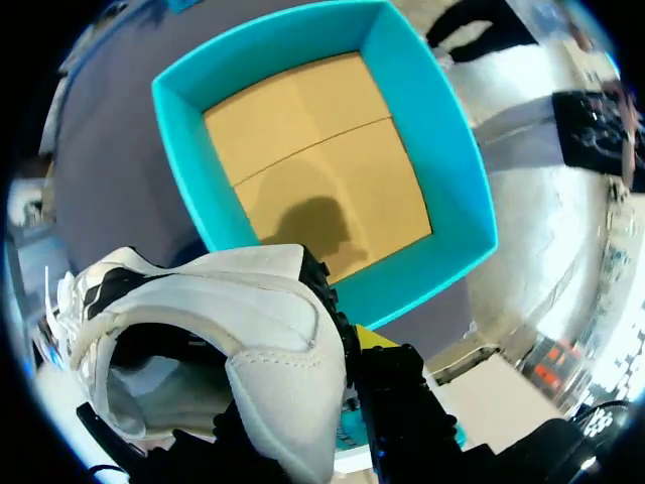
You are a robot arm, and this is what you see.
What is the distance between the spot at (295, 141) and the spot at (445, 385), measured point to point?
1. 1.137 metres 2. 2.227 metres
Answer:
2
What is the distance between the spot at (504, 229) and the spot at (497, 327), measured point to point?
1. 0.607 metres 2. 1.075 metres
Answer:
2
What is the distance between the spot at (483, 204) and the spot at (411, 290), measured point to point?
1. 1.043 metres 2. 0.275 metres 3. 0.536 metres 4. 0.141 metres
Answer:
4
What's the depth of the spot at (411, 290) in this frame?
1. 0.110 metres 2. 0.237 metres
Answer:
2
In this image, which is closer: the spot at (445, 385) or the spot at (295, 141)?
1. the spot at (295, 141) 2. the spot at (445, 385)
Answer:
1
